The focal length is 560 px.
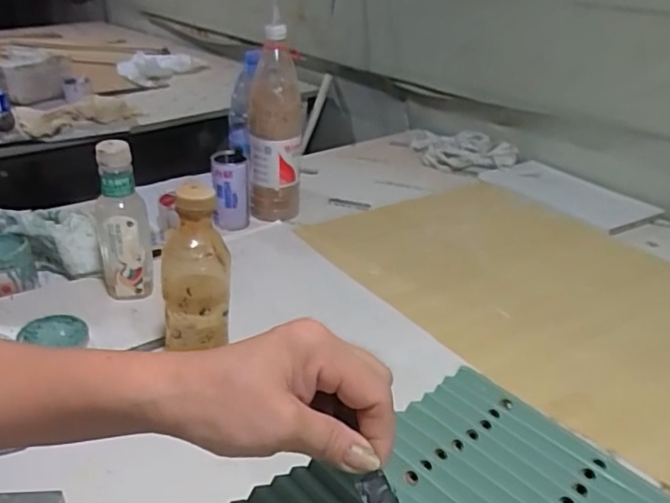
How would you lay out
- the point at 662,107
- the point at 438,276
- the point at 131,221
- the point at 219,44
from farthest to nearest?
the point at 219,44
the point at 662,107
the point at 438,276
the point at 131,221

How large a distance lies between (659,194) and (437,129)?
1.770 feet

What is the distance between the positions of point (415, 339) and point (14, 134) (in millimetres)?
1190

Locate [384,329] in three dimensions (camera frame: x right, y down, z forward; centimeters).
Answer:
(5.5, 9.9, 70.3)

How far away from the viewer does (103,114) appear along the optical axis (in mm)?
1484

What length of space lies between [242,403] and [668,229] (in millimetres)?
1005

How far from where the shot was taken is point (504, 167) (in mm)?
1244

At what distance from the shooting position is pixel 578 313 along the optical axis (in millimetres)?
783

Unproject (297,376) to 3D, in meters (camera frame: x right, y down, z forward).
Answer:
(-0.018, 0.058, 0.255)

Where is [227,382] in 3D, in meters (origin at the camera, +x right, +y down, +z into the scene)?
(-0.051, 0.061, 0.249)

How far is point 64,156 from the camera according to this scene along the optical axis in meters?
1.39

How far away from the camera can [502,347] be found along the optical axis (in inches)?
28.71

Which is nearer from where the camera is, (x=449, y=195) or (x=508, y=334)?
(x=508, y=334)

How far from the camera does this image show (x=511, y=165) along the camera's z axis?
1.25 m

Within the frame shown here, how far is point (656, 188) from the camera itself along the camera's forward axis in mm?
1095

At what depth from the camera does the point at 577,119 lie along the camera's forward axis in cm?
122.5

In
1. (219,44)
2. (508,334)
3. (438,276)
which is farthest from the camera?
(219,44)

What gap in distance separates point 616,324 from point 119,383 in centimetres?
68.4

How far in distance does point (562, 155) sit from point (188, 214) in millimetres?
925

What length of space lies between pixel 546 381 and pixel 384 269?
26.8cm

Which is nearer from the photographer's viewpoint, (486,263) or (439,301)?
(439,301)

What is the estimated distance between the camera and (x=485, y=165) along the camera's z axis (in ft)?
4.11
